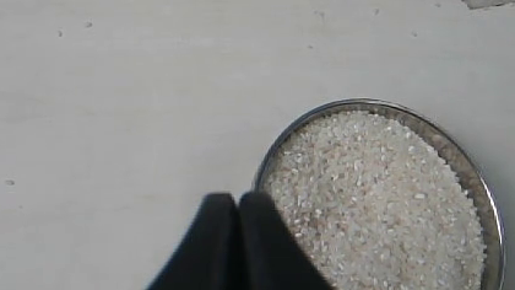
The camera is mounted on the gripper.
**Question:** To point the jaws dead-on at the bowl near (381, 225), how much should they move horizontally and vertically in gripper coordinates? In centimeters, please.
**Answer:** right: 8.3 cm and down: 12.2 cm

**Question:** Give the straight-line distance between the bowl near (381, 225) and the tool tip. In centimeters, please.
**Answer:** roughly 23.7 cm

